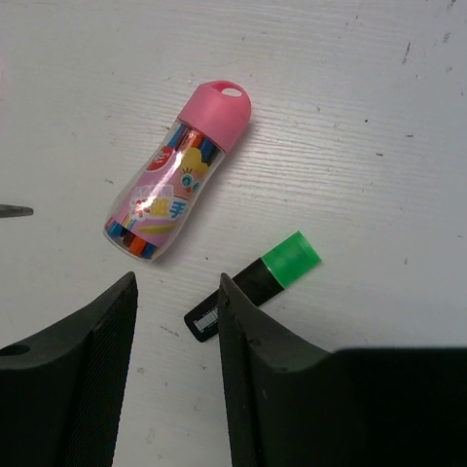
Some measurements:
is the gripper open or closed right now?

it's open

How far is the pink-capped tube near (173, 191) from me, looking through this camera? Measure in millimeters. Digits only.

250

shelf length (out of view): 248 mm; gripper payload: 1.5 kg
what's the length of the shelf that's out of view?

248 mm

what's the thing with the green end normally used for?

it looks like a marker, so it's normally used for writing or drawing.

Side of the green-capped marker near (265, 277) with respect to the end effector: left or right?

right

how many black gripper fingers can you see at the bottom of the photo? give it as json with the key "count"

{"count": 2}

